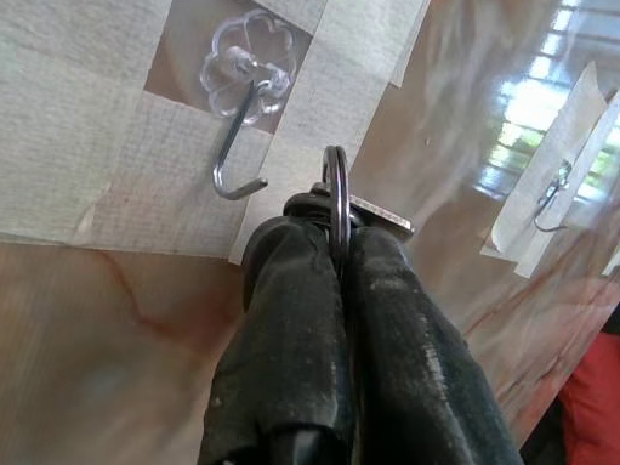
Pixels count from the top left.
What distance is the metal hook near (219, 165) from the camera at? Use cm. About 10.7 cm
What distance is the spot at pixel (466, 67) from the camera at? Use cm. About 15.2 cm
What distance is the spot at pixel (556, 335) from the camera at? Use cm. About 41.7 cm
What distance is the spot at pixel (0, 298) from the camera at? Use cm. About 8.8 cm
What distance is the spot at pixel (476, 44) from the camera at? Use cm. About 15.0 cm
What distance is the spot at pixel (599, 438) from the camera at? Use cm. About 86.7 cm
Where along the depth axis is the spot at pixel (199, 290), counting from the camera? Use cm. About 12.0 cm
Not the pixel distance, the real one: how far is the spot at pixel (199, 290) from the metal hook near (219, 165)? Use cm. About 3.3 cm
